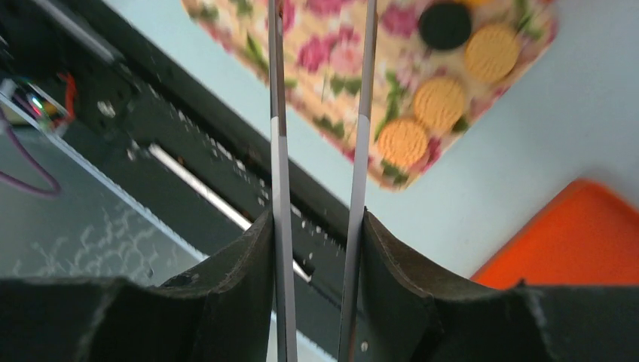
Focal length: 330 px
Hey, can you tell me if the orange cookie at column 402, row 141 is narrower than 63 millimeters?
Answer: Yes
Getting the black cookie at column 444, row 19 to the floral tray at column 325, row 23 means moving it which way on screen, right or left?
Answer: Left
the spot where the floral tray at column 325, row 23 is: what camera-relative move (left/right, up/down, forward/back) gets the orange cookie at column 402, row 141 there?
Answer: 75 millimeters left / 111 millimeters up / 9 millimeters back
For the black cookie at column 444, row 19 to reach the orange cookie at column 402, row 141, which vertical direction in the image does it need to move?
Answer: Down
